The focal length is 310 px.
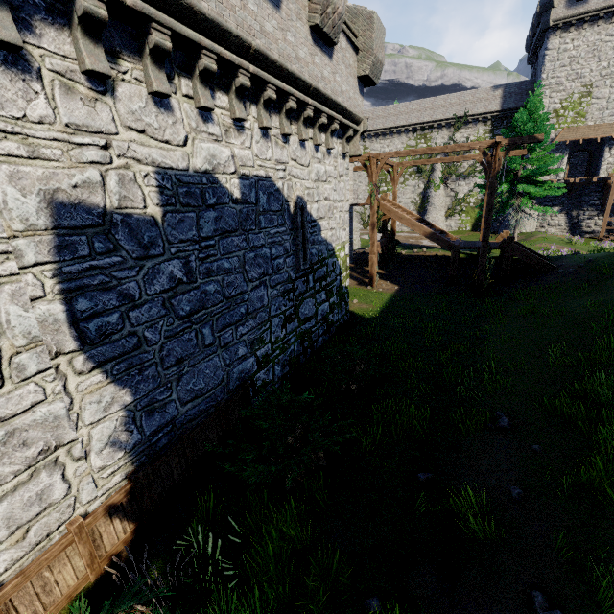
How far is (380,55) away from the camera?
11.4 m

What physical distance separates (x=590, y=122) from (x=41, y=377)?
150 feet

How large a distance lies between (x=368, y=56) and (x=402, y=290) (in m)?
11.9

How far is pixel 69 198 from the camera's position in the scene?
4129 millimetres

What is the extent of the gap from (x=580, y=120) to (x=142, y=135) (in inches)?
1690

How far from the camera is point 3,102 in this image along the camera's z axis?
3.46 meters

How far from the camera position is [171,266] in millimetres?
5660

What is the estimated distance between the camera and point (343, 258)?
13484 millimetres

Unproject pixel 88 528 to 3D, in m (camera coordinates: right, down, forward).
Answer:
(-3.29, 3.33, 4.62)

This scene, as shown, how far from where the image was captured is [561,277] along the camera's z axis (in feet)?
49.5

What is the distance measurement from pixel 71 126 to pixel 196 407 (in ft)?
17.2

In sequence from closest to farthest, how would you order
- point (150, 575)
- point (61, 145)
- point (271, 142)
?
point (61, 145) < point (150, 575) < point (271, 142)

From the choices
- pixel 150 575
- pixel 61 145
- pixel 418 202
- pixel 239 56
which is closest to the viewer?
pixel 61 145

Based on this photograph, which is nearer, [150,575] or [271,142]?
[150,575]

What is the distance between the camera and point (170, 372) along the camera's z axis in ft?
19.4

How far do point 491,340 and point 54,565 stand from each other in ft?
40.6

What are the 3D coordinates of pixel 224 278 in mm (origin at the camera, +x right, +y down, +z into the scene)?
(-1874, -639, 6934)

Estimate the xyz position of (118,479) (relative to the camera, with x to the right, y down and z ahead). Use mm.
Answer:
(-3188, 2912, 5191)

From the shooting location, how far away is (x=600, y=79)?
29.5 m

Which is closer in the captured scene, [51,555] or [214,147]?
[51,555]

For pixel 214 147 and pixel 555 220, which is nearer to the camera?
pixel 214 147

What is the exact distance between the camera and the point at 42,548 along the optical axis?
426 cm

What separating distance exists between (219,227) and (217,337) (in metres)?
2.42
